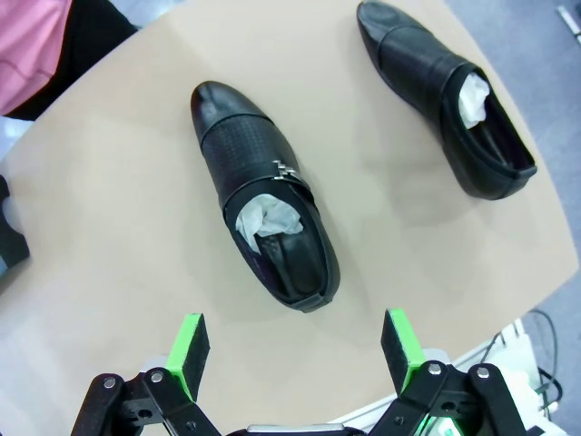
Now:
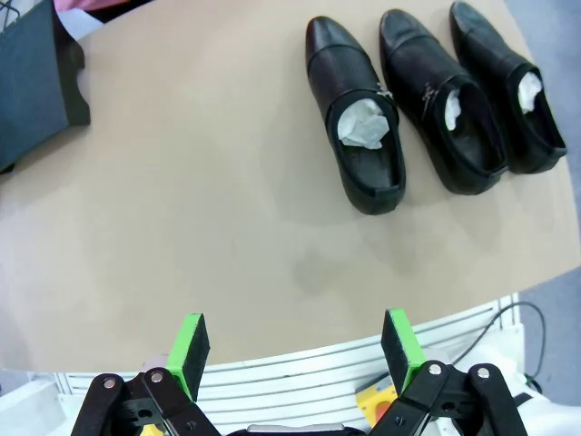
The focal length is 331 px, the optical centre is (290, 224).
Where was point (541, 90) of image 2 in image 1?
[490, 92]
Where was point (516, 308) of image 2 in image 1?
[518, 319]
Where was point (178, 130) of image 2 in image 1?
[104, 248]
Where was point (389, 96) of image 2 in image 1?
[292, 176]
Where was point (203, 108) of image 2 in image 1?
[120, 220]
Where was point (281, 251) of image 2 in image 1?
[235, 351]
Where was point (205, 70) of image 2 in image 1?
[111, 176]
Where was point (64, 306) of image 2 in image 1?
[68, 421]
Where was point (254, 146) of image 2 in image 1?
[177, 251]
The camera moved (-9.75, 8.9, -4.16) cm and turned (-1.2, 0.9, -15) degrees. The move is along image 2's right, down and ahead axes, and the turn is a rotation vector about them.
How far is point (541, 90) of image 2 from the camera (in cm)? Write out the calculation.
In image 1: (490, 92)
Lens distortion: too large to triangulate
Depth by eye ≈ 30.6 cm
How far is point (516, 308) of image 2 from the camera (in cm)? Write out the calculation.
In image 1: (518, 319)
Lens distortion: too large to triangulate
Depth by eye ≈ 50.9 cm
